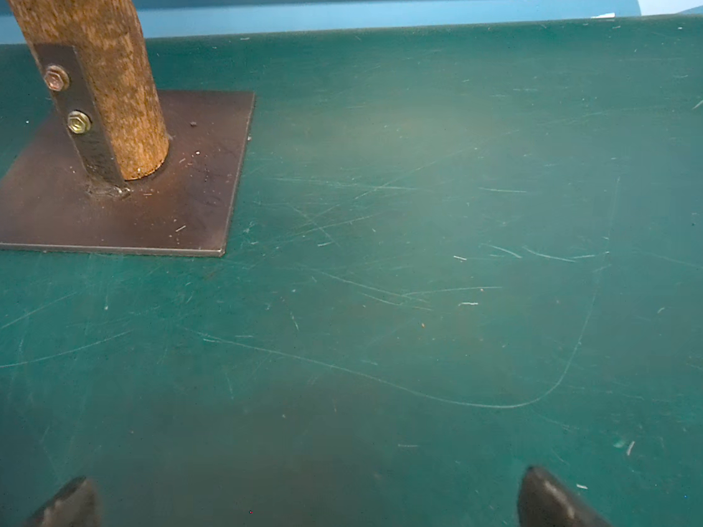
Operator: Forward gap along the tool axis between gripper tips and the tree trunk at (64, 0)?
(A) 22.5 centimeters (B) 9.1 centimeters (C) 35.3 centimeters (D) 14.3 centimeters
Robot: D
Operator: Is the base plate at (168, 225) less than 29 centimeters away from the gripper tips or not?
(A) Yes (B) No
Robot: A
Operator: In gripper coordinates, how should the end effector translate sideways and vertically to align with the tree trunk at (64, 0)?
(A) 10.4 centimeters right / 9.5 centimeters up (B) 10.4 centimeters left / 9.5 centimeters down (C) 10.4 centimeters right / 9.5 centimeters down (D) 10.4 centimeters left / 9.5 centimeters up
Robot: D
